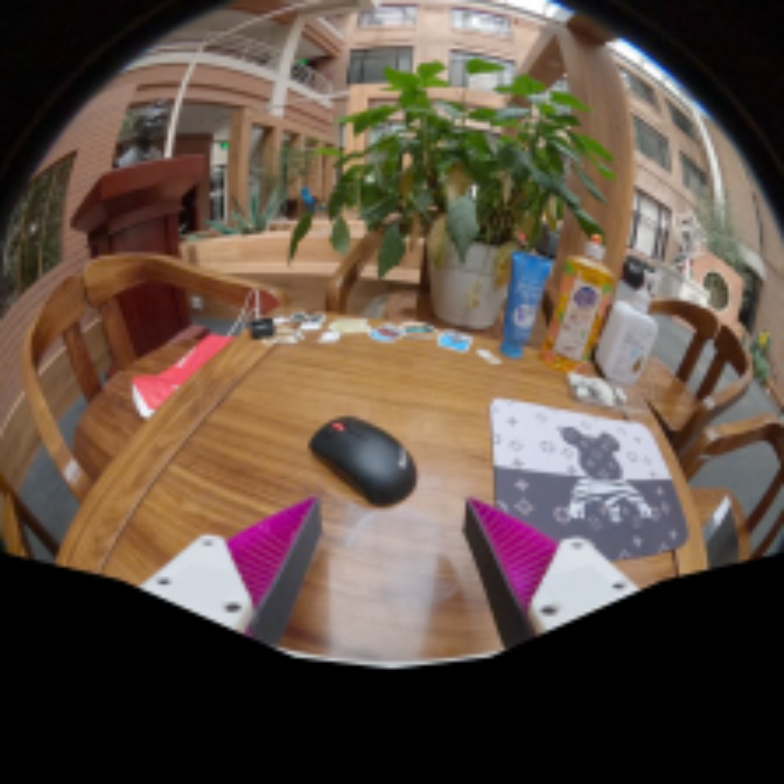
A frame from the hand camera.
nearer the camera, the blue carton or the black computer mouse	The black computer mouse
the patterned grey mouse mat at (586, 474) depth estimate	26.1 centimetres
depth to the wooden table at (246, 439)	27.4 centimetres
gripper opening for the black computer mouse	5.2 centimetres
